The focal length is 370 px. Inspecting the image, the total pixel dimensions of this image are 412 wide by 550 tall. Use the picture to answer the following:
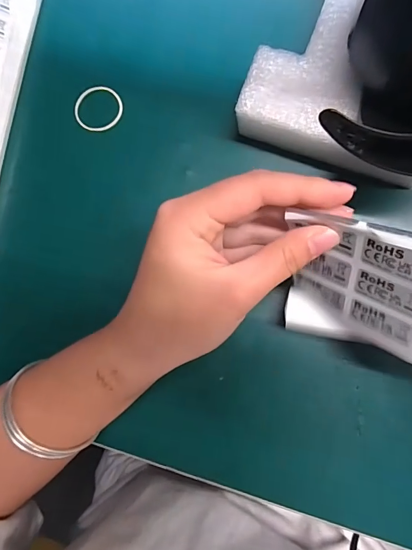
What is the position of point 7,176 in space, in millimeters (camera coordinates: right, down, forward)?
(-154, -76, 290)

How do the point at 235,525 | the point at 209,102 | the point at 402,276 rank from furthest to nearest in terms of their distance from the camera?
the point at 209,102 > the point at 235,525 > the point at 402,276

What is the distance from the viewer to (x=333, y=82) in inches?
8.65

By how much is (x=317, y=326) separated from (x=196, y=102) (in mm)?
177

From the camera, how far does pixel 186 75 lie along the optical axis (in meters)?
0.270

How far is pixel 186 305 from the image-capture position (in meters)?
0.171

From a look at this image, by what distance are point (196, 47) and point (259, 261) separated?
7.41 inches

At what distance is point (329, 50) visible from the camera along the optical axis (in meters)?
0.220

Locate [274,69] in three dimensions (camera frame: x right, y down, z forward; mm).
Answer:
(42, -124, 225)

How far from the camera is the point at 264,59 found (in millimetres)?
225

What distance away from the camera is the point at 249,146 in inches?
10.36

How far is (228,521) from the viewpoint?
0.240 meters

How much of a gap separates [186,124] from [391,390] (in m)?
0.230

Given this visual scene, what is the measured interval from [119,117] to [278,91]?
120mm

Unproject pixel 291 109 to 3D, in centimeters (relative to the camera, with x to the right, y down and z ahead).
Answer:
(5.1, -9.9, 22.3)

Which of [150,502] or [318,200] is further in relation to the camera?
[150,502]

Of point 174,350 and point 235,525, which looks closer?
point 174,350

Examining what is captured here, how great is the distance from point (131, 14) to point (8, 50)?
0.096 m

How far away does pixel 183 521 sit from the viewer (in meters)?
0.233

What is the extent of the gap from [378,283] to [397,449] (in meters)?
0.139

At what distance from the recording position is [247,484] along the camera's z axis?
250mm

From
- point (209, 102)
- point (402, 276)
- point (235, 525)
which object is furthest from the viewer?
point (209, 102)

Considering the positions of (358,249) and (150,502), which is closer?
(358,249)
